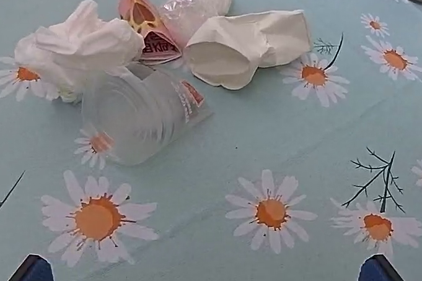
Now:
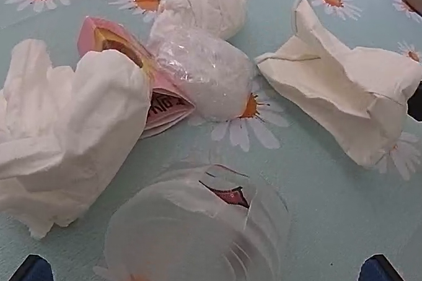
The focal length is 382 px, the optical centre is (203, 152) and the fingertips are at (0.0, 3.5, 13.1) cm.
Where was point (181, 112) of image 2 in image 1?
[172, 54]
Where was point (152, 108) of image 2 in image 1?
[147, 48]
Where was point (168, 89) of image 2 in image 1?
[165, 39]
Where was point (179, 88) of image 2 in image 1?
[173, 40]
